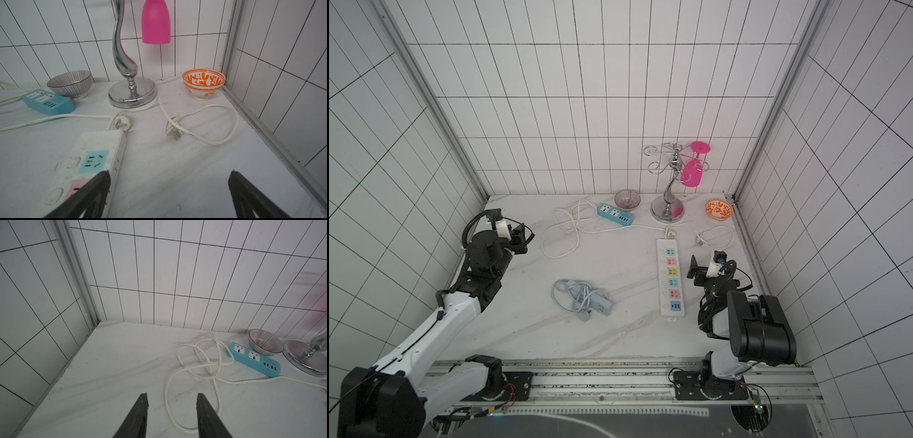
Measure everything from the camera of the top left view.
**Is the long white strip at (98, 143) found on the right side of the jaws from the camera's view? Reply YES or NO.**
NO

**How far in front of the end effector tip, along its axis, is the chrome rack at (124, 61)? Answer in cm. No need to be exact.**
27 cm

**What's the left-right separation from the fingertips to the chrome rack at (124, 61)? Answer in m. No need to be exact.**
0.12 m to the left

